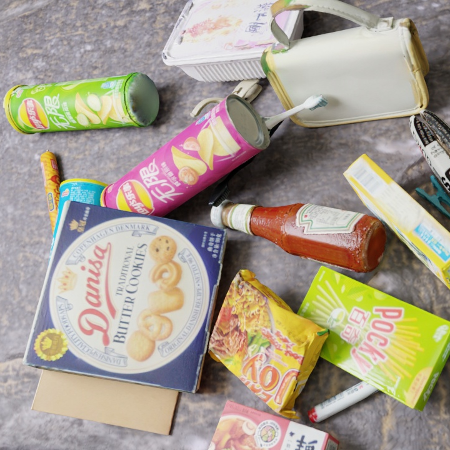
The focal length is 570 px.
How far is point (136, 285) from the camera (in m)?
0.605
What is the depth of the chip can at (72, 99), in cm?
79.2
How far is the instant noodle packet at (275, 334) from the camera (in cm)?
57.8
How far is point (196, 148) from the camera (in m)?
0.624
